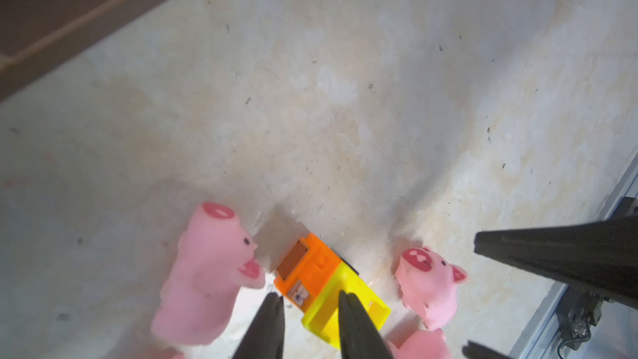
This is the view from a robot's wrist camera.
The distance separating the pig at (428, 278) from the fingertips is 3.0 inches.
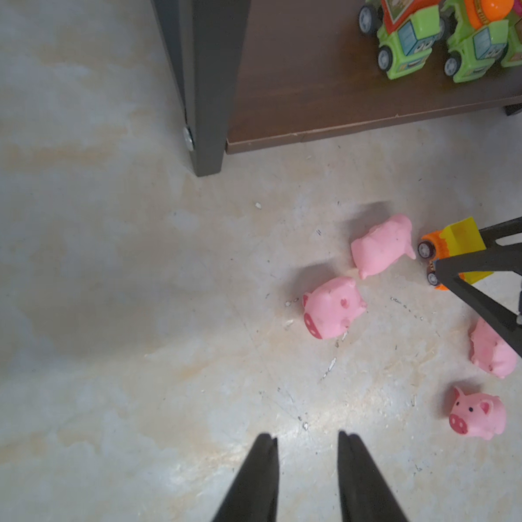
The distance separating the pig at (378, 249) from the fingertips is 4.9 inches.
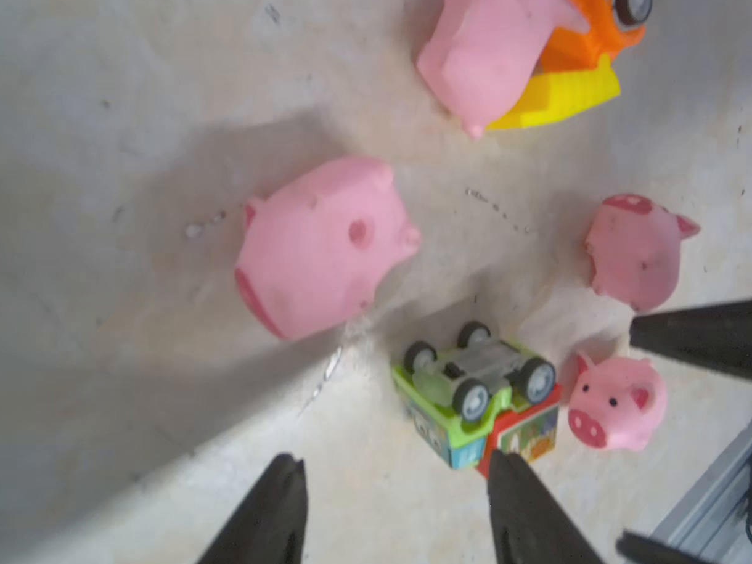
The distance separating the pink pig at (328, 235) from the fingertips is 2.0 inches.
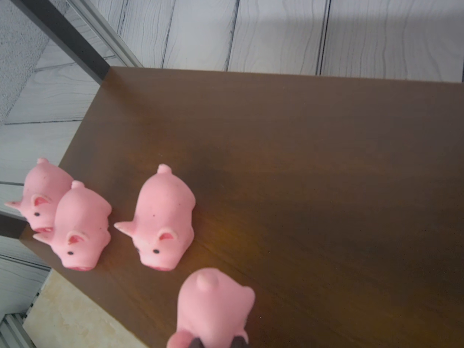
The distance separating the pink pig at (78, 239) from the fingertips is 4.1 inches.
